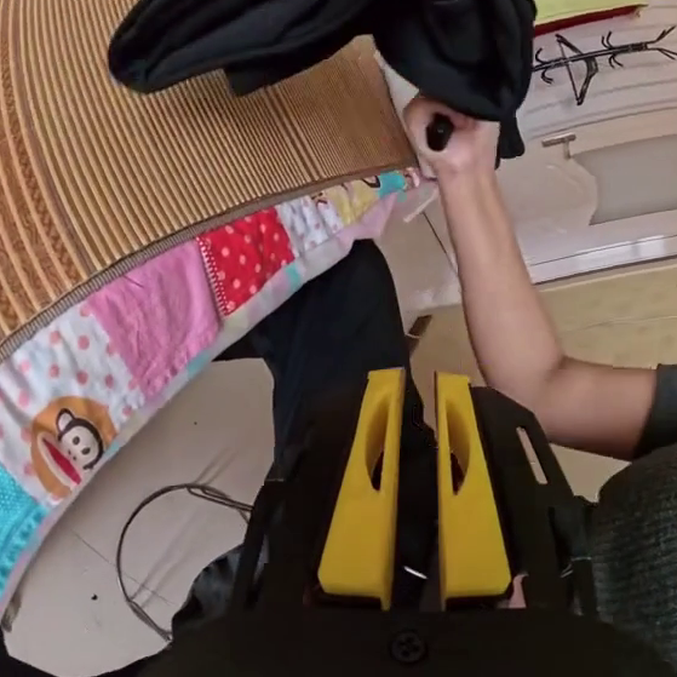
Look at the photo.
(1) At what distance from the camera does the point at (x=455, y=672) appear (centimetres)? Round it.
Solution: It's 3cm away.
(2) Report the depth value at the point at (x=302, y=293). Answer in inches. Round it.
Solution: Estimated at 25in.
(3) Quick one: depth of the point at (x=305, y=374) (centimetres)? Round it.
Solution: The camera is 61cm from the point at (x=305, y=374).
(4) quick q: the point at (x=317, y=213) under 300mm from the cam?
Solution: No
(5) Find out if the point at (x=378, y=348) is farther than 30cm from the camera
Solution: Yes
